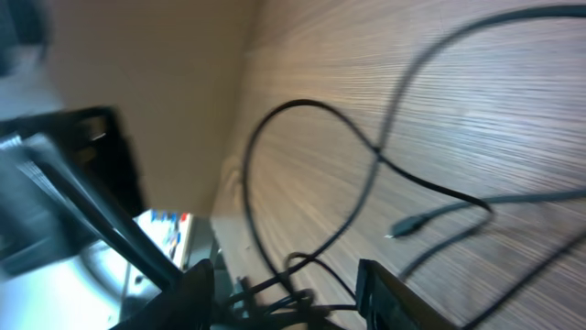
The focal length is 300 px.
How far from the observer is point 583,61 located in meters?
0.161

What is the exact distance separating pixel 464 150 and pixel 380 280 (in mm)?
177

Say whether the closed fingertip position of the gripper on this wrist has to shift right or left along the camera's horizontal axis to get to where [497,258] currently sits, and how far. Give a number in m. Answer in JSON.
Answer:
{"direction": "right", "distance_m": 0.130}

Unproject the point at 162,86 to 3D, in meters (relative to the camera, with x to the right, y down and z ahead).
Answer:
(-0.333, -0.202, 0.771)

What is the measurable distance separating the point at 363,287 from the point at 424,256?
0.536 ft

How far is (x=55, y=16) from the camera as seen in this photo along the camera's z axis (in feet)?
2.143

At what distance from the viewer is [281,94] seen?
0.545 m

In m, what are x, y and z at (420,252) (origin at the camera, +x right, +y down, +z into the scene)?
(0.104, 0.070, 0.235)

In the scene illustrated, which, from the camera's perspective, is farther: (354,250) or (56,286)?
(56,286)

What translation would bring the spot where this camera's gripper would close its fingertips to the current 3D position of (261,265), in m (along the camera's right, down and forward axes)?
(-0.050, 0.141, 0.421)

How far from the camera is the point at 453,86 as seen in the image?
22.9 cm

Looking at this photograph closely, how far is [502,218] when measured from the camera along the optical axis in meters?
0.185

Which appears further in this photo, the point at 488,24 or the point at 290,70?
the point at 290,70

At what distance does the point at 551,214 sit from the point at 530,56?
9.8cm

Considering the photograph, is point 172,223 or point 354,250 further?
point 172,223

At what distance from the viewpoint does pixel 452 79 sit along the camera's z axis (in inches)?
9.10

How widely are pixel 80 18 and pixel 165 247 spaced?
187.5cm

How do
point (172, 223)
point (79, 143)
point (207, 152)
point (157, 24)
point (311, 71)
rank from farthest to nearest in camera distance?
point (172, 223) → point (207, 152) → point (157, 24) → point (311, 71) → point (79, 143)

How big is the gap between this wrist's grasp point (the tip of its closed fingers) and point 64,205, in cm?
7.6

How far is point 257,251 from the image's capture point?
1.778ft

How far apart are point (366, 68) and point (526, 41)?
0.525 ft

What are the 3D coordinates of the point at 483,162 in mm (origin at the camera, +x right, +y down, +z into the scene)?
(132, -1, 201)

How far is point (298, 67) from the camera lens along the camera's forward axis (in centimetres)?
49.9

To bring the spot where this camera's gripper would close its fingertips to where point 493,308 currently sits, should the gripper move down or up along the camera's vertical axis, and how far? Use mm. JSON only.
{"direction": "down", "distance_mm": 54}

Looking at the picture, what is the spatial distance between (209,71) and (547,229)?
795mm

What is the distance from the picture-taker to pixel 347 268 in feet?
1.020

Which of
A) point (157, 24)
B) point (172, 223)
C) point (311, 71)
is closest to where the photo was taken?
point (311, 71)
